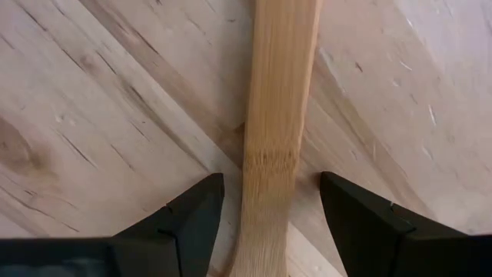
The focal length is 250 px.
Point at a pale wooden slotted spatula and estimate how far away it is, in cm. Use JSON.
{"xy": [286, 18], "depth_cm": 8.2}
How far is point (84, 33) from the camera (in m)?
0.09
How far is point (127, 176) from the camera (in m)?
0.10
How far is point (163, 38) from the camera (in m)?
0.09
